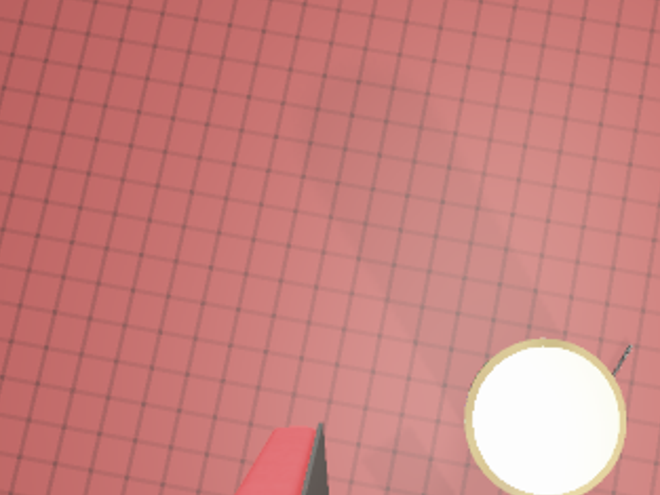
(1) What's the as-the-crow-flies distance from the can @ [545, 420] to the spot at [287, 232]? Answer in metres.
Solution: 0.207
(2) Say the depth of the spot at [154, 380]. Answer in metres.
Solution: 0.539
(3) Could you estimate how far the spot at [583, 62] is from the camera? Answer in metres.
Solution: 0.526
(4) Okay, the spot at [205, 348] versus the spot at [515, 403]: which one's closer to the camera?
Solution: spot at [515, 403]
